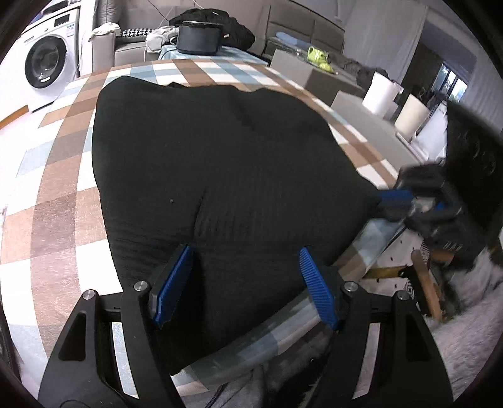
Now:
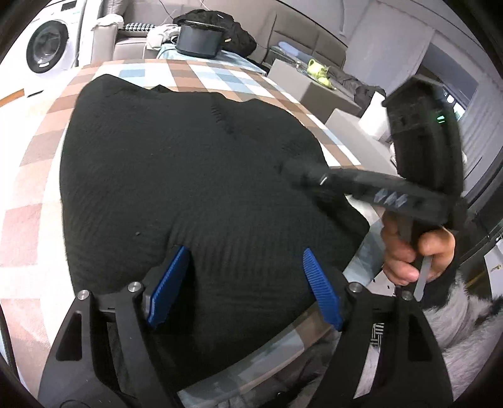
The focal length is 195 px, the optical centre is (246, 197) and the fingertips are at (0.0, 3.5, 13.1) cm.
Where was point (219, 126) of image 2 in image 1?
[232, 116]
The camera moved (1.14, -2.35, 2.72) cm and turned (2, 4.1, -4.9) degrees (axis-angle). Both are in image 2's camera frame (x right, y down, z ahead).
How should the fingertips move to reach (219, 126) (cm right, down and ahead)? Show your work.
Same point in image 1: (232, 116)
Lens distortion: too large to triangulate
Estimated depth ≈ 23.3 cm
Right of the camera ≈ -3.4 cm
Down from the camera ≈ -9.0 cm
Offset = (right, down, depth) − fingertips = (-3.4, -9.0, 23.3) − (0.0, 3.5, 13.1) = (-3.4, -12.5, 10.2) cm
Between the fingers? no
